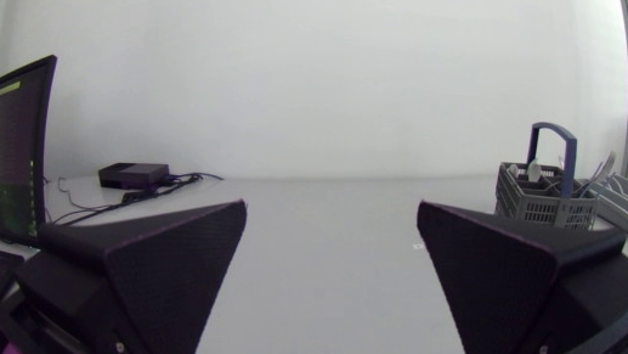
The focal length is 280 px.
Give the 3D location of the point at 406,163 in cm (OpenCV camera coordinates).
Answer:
(27.5, -3.7, 79.0)

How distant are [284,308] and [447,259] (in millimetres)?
283

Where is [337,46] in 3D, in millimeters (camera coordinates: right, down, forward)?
(62, -361, 706)

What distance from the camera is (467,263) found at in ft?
0.23

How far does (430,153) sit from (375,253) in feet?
1.53

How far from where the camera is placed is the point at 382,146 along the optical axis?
2.559ft

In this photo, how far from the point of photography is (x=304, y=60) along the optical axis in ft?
2.37

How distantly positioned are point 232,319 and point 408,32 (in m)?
0.79

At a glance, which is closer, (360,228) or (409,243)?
(409,243)

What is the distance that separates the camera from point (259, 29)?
70.4cm

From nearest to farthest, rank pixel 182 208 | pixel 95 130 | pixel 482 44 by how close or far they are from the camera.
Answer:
1. pixel 182 208
2. pixel 482 44
3. pixel 95 130

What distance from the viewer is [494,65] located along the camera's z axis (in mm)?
678

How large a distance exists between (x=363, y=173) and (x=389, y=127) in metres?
0.15

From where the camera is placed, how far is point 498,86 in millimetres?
697

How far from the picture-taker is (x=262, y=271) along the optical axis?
0.39 m

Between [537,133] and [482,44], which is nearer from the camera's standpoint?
[537,133]

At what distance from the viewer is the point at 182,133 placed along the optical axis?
0.81 m

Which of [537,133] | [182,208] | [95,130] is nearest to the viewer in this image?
[537,133]

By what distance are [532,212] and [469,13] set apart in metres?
0.67

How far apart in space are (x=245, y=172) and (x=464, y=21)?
0.82 meters

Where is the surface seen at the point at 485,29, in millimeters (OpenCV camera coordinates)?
(535, -449, 647)

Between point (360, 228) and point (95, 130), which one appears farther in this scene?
point (95, 130)

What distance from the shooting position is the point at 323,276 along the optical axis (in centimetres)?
38.0
